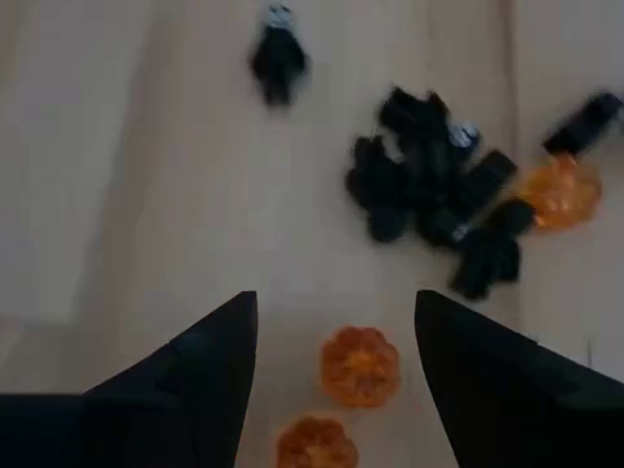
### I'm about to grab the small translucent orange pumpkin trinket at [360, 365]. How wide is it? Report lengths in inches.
0.9 inches

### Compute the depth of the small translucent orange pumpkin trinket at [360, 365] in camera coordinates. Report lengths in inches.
4.7 inches

